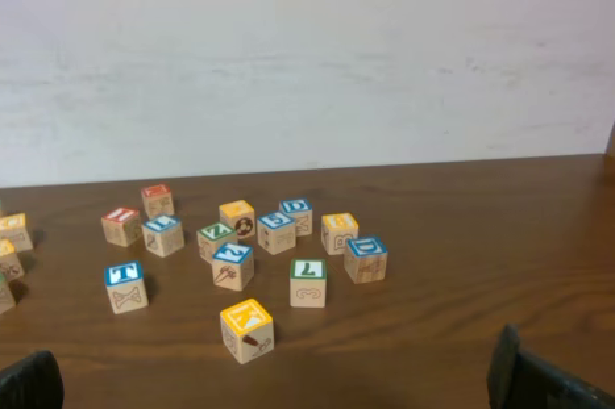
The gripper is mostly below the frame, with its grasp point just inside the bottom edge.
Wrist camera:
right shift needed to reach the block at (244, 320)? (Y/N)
N.

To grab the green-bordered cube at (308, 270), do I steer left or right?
Right.

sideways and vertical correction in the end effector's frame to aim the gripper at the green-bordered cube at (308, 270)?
Right 1.2 inches and down 4.1 inches.

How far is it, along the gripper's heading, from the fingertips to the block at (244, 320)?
7.3 inches.

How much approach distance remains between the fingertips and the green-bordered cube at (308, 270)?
9.6 inches.

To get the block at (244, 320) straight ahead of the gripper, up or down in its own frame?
Down.

